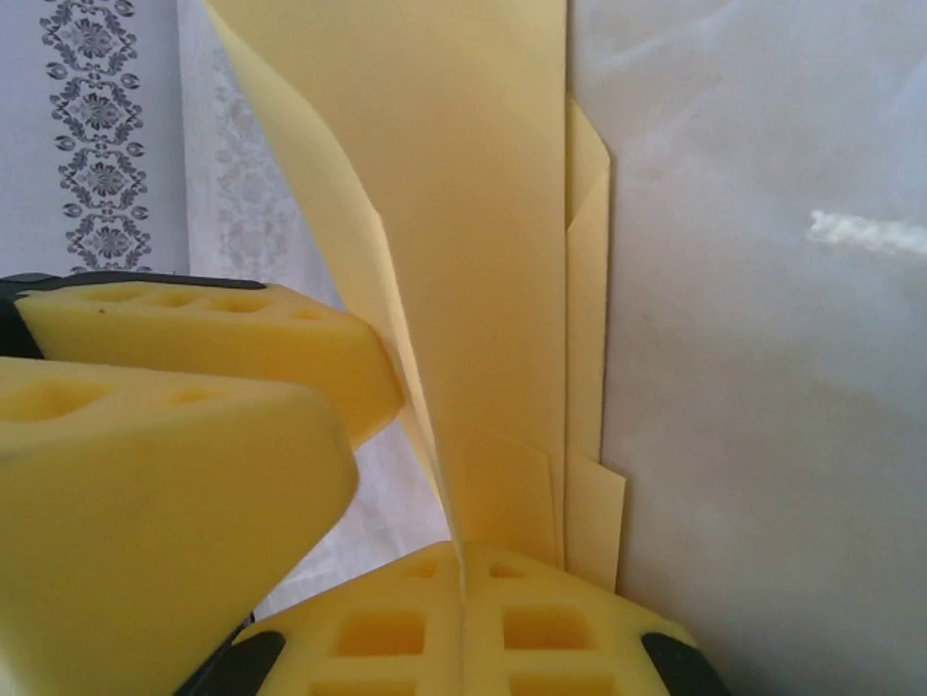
With 6.6 cm more along my pointing direction, would I still be short of the yellow paper at x=465, y=93? Answer yes or no.
Answer:
No.
Alignment to the yellow paper at x=465, y=93, two components please: lateral and vertical.
Answer:
0.0 cm to the left / 7.0 cm up.
